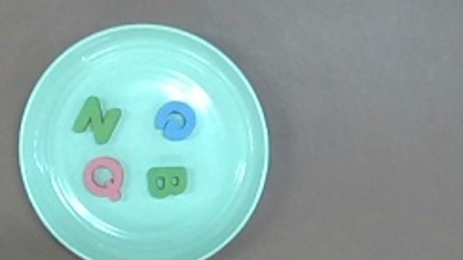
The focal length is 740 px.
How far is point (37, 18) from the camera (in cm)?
59.5
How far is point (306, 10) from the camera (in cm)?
59.3
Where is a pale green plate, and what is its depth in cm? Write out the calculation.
Pixel: (145, 141)
Edges: (55, 61), (233, 238)
Span in pixels = √((233 - 55)² + (238 - 61)²) = 251 px
True span ≈ 19.9 cm
Distance from the camera = focal length × true span / span in pixels = 740 × 19.9 / 251 = 58.7 cm
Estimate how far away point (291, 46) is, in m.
0.596
